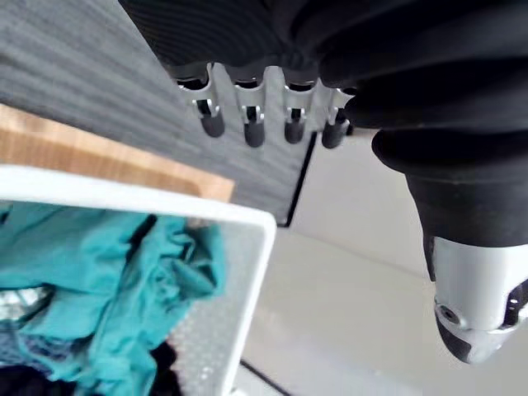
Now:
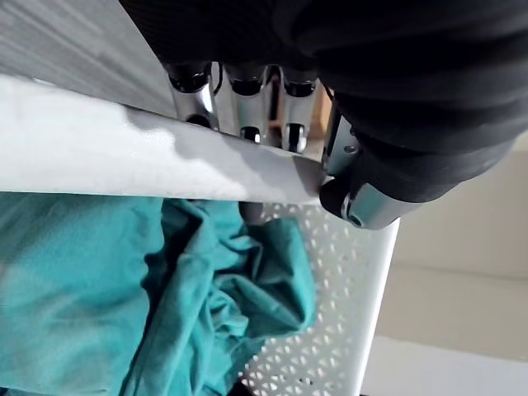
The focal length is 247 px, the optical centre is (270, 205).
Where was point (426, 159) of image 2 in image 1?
on the gripper
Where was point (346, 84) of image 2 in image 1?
on the gripper
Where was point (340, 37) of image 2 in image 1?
on the gripper
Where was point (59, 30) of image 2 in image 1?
out of view
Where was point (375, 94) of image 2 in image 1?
on the gripper
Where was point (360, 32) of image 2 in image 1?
on the gripper
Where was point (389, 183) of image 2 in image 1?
on the gripper
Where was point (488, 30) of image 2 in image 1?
on the gripper
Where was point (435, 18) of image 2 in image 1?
on the gripper
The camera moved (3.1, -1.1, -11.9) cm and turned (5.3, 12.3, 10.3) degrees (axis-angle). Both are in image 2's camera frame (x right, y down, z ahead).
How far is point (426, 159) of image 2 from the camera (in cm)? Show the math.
Match in image 1: it moves with the camera, so can't triangulate
Depth by eye ≈ 5.8 cm
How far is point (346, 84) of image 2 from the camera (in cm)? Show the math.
Match in image 1: it moves with the camera, so can't triangulate
Depth by eye ≈ 5.5 cm
